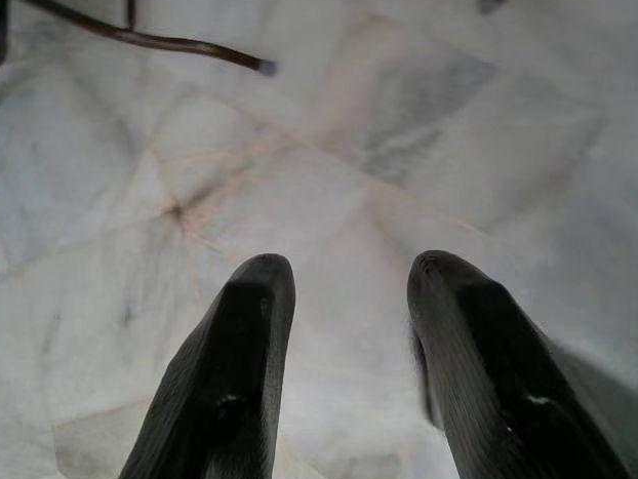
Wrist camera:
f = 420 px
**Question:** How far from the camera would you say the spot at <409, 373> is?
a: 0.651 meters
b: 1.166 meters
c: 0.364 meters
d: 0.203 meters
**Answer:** a

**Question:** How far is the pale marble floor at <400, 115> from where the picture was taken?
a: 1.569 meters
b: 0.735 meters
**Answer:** b

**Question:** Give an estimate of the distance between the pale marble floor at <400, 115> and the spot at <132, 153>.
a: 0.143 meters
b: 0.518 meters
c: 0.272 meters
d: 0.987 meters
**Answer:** b

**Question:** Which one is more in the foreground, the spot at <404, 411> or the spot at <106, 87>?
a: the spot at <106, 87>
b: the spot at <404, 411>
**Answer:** b

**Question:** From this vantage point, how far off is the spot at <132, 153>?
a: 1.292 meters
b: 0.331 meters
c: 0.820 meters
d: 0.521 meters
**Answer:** c

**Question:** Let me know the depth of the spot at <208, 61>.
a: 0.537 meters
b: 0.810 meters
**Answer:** b

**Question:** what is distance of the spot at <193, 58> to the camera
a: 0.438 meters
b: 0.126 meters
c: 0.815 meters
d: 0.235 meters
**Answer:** c

